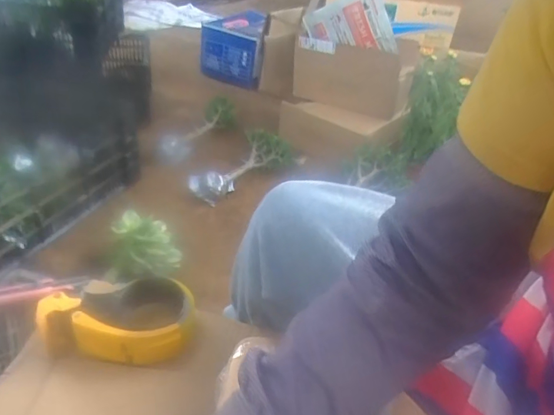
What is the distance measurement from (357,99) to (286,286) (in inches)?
47.68

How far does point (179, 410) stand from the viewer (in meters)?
0.51

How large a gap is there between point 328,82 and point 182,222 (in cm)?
71.4

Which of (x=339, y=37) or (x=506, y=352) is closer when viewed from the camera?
(x=506, y=352)

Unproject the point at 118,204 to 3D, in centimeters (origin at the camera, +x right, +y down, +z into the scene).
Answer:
(-43.6, -0.7, 125.8)

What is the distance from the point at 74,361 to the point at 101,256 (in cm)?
63.9

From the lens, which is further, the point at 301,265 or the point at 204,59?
the point at 204,59

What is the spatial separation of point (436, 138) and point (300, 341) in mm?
1139

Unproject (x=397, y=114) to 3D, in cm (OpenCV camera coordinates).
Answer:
(44.5, -34.3, 168.6)

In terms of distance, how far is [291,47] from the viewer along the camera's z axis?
79.58 inches

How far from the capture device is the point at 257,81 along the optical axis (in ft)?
7.29

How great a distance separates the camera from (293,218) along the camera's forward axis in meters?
0.48

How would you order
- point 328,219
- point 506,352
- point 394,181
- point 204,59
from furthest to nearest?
point 204,59, point 394,181, point 328,219, point 506,352

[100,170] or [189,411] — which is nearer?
[189,411]

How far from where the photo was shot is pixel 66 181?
1.18 meters

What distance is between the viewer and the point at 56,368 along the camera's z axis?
1.701 feet

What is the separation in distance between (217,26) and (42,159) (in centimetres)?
119.5

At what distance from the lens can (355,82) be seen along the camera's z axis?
5.101ft

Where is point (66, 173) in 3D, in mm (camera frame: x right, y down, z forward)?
(-552, -88, 1197)

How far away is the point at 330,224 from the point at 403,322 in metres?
0.17

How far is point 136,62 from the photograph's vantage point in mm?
1677

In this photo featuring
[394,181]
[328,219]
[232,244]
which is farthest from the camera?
[232,244]

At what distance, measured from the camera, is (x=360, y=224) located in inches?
18.43
